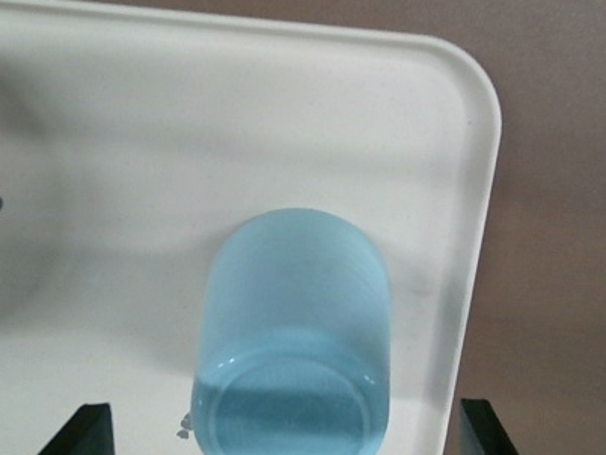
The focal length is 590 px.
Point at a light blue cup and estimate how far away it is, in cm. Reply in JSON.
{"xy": [288, 404], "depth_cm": 15.3}
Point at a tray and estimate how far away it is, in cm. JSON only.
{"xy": [121, 133], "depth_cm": 21.9}
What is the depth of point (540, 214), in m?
0.236
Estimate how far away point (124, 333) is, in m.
0.242
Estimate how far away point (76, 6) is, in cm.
20.5
